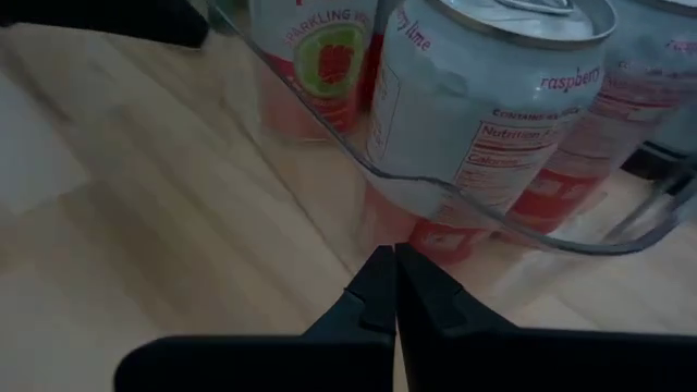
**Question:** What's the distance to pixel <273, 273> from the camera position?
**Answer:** 17.3 cm.

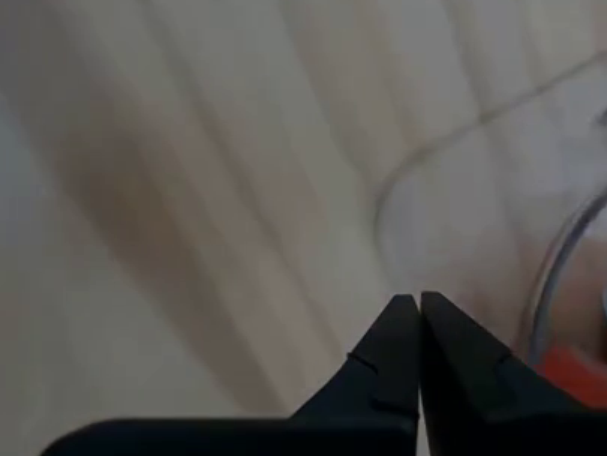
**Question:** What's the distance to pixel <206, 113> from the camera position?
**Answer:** 16.1 cm.

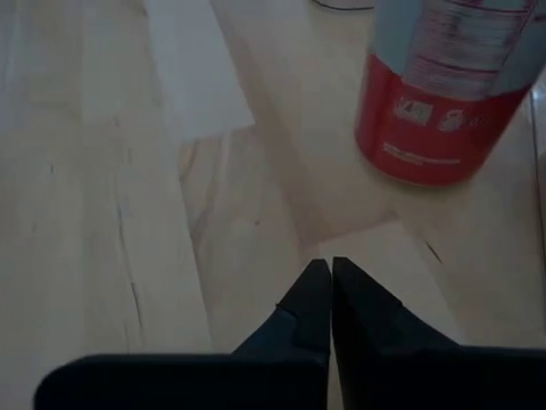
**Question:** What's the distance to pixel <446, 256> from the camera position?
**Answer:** 15.2 cm.

